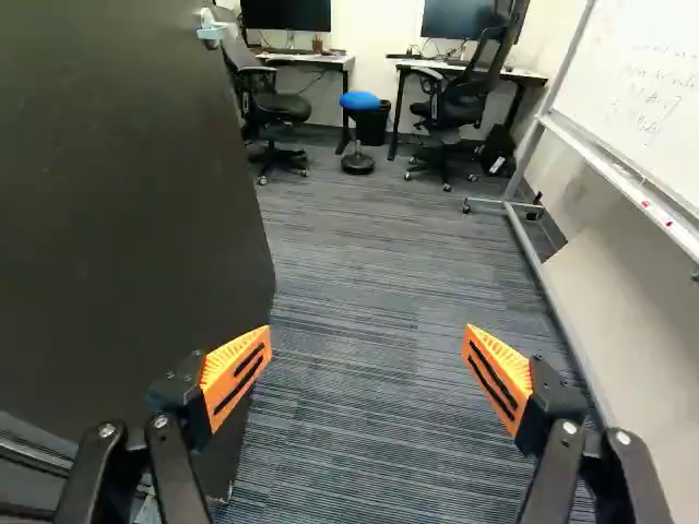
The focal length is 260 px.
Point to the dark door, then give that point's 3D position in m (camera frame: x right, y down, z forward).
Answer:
(121, 185), at (-0.349, -0.131, 0.377)

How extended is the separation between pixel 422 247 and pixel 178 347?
1.41 metres

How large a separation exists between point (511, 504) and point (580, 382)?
0.60 metres

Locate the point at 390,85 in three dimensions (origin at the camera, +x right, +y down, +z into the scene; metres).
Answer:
(0.329, -1.979, 2.715)

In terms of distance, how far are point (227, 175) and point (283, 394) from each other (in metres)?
0.80

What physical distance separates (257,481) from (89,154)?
949 mm

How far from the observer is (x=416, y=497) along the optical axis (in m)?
0.81

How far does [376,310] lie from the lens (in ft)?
4.26

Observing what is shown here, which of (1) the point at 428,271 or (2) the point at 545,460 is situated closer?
(2) the point at 545,460

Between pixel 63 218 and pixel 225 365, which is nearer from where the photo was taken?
pixel 225 365

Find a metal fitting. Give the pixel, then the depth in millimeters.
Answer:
[209, 27], 611 millimeters

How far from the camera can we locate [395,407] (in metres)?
0.99

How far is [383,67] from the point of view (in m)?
2.62

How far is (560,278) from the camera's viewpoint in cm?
134.0

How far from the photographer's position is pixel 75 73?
0.30 m

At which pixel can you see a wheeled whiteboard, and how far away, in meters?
[634, 99], 0.904 meters

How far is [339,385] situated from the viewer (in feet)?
3.39

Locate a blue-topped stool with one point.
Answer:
(360, 102)

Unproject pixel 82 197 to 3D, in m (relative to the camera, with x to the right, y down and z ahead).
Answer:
(-0.346, -0.097, 0.317)

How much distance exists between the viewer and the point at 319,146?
2.81 metres

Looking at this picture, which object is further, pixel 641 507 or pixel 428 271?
pixel 428 271
